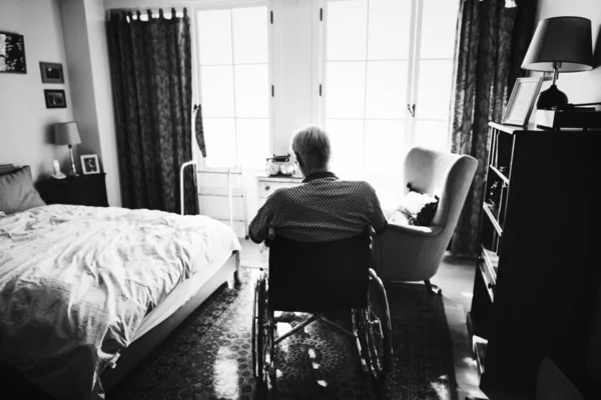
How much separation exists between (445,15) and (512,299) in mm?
2749

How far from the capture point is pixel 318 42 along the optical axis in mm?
3910

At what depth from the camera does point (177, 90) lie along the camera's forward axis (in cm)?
425

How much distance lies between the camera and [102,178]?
4.22 m

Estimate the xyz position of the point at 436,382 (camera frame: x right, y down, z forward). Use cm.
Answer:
(71, 95, 210)

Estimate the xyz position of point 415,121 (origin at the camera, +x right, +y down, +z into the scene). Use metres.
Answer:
(1.09, -0.75, 3.84)

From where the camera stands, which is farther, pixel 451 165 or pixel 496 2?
pixel 496 2

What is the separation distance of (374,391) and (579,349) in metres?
0.96

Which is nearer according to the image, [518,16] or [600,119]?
[600,119]

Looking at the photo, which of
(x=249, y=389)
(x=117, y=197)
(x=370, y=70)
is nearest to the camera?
(x=249, y=389)

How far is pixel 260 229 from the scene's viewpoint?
1.82 metres

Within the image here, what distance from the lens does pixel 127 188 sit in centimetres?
467

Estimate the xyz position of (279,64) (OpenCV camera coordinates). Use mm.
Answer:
(-206, -1364, 4051)

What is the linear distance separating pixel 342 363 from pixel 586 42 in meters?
2.04

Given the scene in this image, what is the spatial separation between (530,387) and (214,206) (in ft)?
11.6

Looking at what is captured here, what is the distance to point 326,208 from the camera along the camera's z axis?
1.79 metres

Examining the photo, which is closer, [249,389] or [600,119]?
[600,119]

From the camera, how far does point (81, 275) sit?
2039 mm

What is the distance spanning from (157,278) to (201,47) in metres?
3.01

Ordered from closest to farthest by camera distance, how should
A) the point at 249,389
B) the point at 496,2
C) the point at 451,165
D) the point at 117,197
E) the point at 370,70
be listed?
the point at 249,389 → the point at 451,165 → the point at 496,2 → the point at 370,70 → the point at 117,197

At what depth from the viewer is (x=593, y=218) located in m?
1.68

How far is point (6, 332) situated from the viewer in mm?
1706

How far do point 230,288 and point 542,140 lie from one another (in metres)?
2.35
